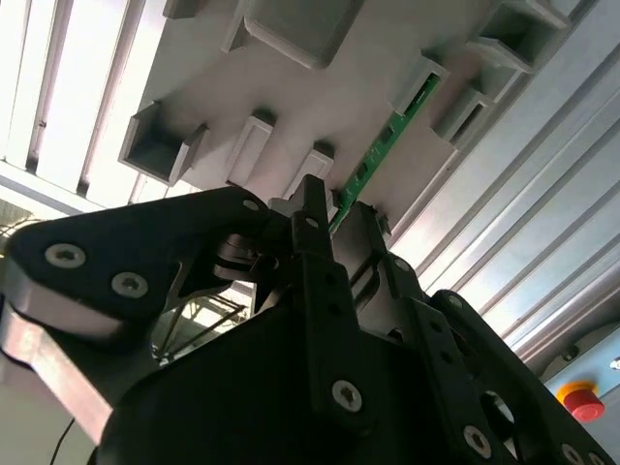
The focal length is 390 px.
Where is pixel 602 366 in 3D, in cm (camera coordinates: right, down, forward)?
(25.8, 12.1, 33.4)

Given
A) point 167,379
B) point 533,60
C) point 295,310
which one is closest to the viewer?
point 167,379

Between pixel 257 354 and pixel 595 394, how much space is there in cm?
40.8

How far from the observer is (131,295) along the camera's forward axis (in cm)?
7.0

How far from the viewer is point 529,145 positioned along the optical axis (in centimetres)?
27.4

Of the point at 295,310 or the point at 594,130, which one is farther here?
the point at 594,130

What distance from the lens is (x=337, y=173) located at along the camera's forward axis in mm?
282

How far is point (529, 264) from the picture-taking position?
32.7 cm

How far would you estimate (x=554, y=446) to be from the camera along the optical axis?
8.0 centimetres

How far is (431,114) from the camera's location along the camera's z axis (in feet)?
0.848

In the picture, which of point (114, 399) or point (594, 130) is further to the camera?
point (594, 130)

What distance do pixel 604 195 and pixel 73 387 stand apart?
1.163 feet

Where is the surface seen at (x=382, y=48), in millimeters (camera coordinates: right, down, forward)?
(46, -113, 239)

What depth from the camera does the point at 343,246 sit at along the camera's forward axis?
0.489ft

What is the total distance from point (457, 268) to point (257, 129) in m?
0.207

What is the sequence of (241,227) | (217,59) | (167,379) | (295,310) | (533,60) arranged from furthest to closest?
(217,59), (533,60), (241,227), (295,310), (167,379)

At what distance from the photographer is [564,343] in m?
0.370

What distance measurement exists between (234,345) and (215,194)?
0.051m

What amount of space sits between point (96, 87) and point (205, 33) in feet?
0.295

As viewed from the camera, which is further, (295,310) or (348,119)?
(348,119)

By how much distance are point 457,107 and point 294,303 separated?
0.678 feet

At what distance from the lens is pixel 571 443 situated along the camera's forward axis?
3.28 inches

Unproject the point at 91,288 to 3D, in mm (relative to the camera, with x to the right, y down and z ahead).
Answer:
(-39, 10, 68)
